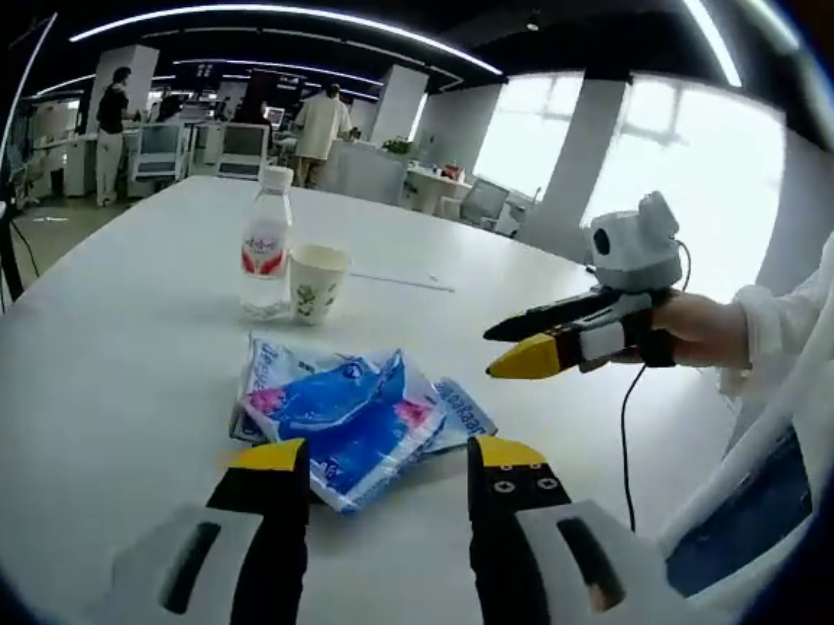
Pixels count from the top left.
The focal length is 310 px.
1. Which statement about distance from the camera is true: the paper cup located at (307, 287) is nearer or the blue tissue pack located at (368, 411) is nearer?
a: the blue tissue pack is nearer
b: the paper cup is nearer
a
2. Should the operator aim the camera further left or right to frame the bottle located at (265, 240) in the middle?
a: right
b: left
b
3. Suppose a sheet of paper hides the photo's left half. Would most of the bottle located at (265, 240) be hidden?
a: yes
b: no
a
